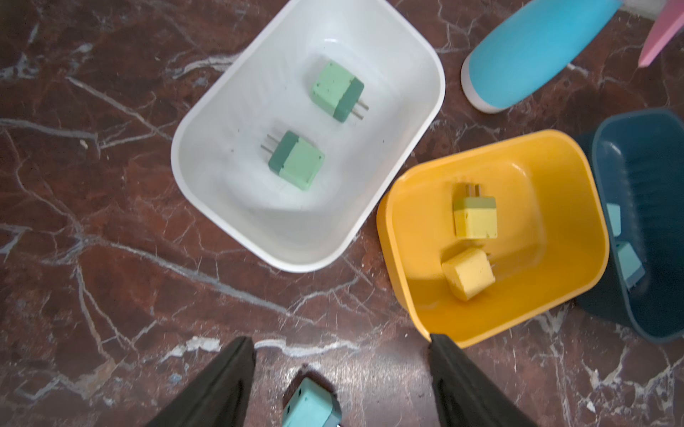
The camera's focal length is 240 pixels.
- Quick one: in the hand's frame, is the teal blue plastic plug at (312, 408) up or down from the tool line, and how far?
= 17.1 centimetres down.
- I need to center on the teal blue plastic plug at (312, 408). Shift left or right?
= left
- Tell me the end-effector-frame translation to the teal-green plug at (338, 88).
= 0.2 centimetres left, 8.3 centimetres up, 21.7 centimetres forward.
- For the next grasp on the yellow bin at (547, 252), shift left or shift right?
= right
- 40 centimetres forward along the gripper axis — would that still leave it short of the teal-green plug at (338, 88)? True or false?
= False.
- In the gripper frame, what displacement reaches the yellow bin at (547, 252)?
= 26.6 centimetres right, 9.5 centimetres down, 19.1 centimetres forward.
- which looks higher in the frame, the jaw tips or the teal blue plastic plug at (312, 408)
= The jaw tips.
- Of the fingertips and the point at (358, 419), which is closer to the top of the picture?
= The fingertips.
